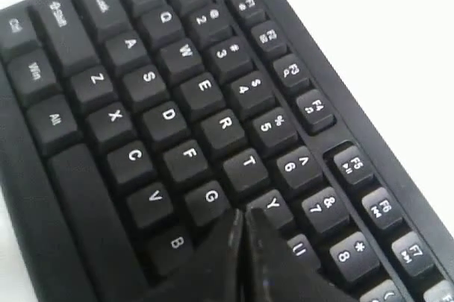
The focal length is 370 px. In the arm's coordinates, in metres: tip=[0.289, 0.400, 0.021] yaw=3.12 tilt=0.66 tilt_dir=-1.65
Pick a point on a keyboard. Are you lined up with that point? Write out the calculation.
Keyboard: at (165, 108)
Going straight down, the gripper lands at: (240, 256)
Gap right in the picture: about -0.031 m
Gap up in the picture: about 0.057 m
Picture right, in the arm's axes = (cos(yaw), sin(yaw)) = (cos(3.12), sin(3.12)) = (-1.000, 0.022)
Picture up, in the arm's axes = (-sin(yaw), cos(yaw)) = (-0.022, -1.000)
Move = gap right * picture right + gap up * picture up = -0.031 * (-1.000, 0.022) + 0.057 * (-0.022, -1.000) = (0.030, -0.058) m
New position = tip + move = (0.289, 0.400) + (0.030, -0.058) = (0.319, 0.342) m
Distance to move = sqrt(0.030^2 + (-0.058)^2) = 0.065 m
Lined up (within 0.02 m)? 0.065 >= 0.02, so no
